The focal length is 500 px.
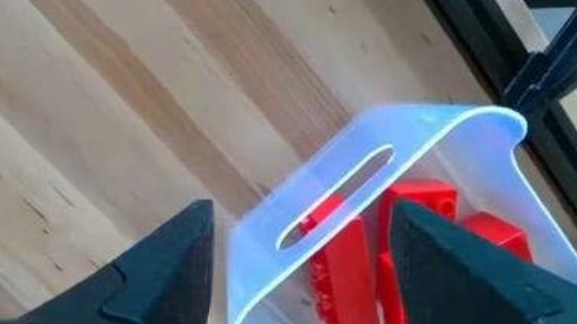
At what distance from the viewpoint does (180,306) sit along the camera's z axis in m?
0.077

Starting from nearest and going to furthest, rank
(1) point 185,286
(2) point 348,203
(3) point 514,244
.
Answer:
1. (1) point 185,286
2. (2) point 348,203
3. (3) point 514,244

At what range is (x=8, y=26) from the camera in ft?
0.668

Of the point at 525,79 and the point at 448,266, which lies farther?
the point at 525,79

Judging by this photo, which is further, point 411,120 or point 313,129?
point 313,129

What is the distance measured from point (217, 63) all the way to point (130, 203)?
0.078 meters

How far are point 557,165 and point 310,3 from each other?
0.520ft

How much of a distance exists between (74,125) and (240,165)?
0.079m

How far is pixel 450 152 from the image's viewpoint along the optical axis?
10.46 inches

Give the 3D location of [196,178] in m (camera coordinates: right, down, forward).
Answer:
(-0.045, 0.008, 0.241)

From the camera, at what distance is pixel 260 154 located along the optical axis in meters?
0.246

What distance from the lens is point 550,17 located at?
0.277m

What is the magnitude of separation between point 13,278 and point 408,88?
0.213 meters

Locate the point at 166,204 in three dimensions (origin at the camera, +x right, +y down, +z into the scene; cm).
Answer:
(-5.9, 2.1, 24.0)

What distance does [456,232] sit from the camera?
0.090m

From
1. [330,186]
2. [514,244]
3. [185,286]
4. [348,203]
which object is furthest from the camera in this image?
[514,244]

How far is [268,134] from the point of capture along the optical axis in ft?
0.801

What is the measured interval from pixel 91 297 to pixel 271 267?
4.81 inches

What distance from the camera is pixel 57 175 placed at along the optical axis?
224 mm

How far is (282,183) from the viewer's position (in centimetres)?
25.2

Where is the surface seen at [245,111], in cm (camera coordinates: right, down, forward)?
(-2.1, -2.5, 23.9)

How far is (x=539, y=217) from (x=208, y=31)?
174 millimetres

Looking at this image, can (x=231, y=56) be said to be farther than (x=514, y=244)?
No
